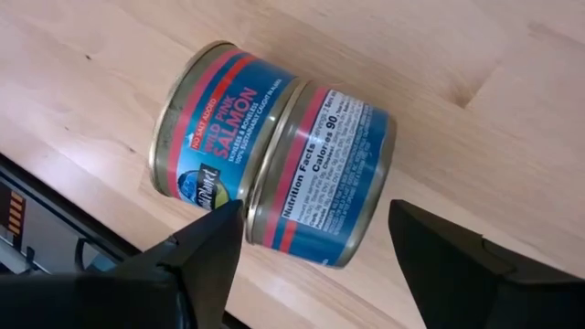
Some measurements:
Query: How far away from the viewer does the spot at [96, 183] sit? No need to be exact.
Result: Its depth is about 0.27 m.
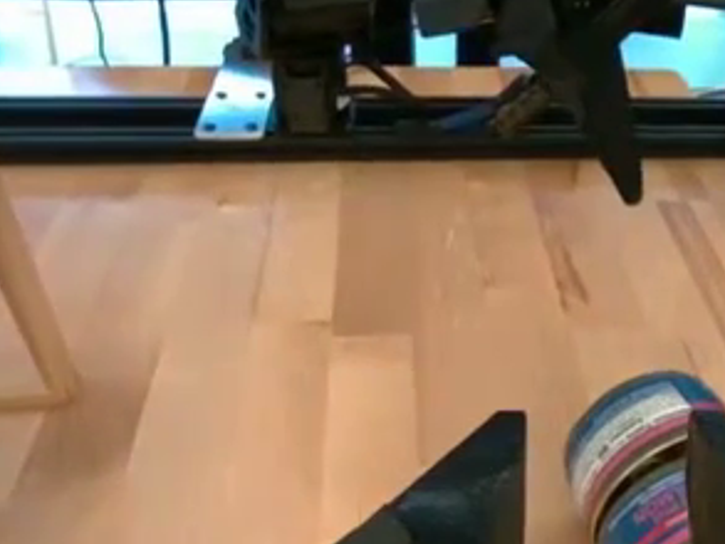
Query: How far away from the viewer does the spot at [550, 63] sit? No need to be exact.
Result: Its depth is about 0.29 m.
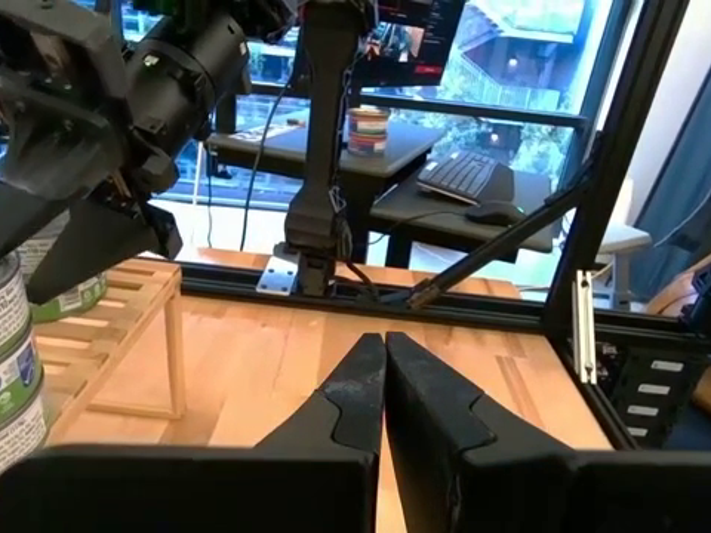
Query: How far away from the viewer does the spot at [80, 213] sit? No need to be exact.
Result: Its depth is about 0.27 m.
